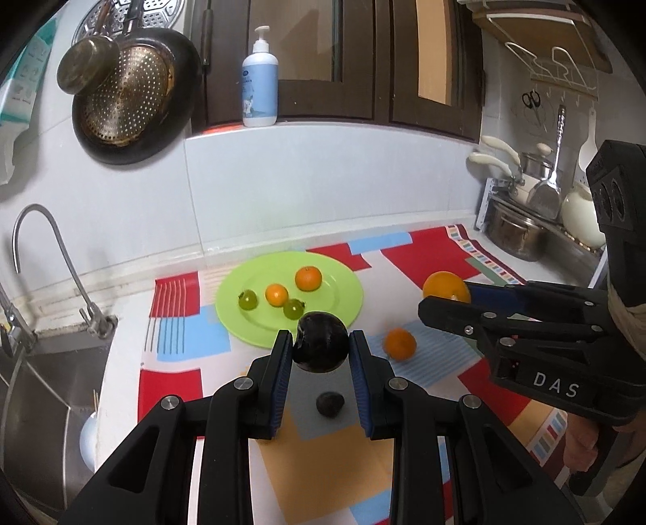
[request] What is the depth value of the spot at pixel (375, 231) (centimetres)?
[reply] 51.4 cm
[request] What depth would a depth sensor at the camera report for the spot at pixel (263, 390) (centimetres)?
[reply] 7.6 cm
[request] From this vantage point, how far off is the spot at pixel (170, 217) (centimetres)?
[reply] 36.0 cm
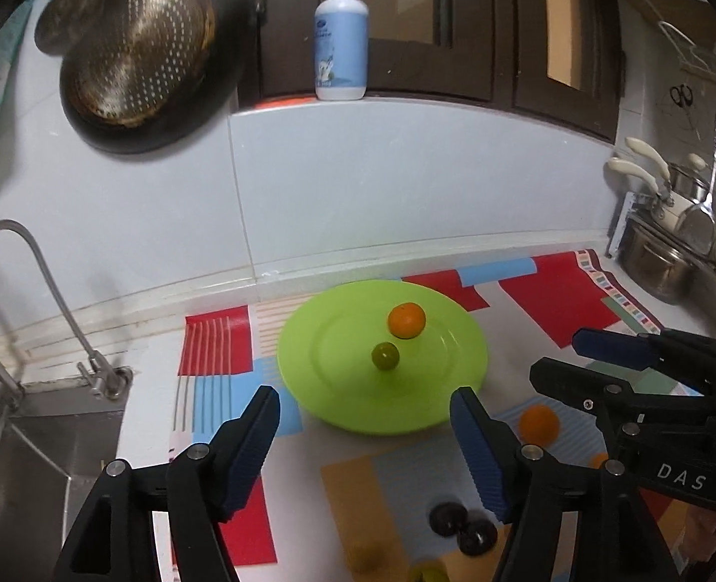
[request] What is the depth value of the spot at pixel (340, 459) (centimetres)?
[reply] 22.8 cm
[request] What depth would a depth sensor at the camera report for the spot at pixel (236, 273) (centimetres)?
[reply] 37.0 cm
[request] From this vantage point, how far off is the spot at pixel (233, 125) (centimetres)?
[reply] 27.1 cm
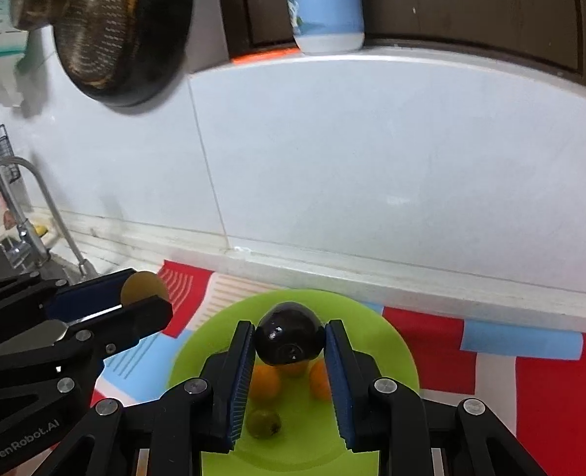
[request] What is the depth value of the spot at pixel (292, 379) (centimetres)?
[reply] 24.8 cm
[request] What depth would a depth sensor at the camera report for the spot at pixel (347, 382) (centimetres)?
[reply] 8.2 cm
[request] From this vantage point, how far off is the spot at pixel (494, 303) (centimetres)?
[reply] 24.1 cm
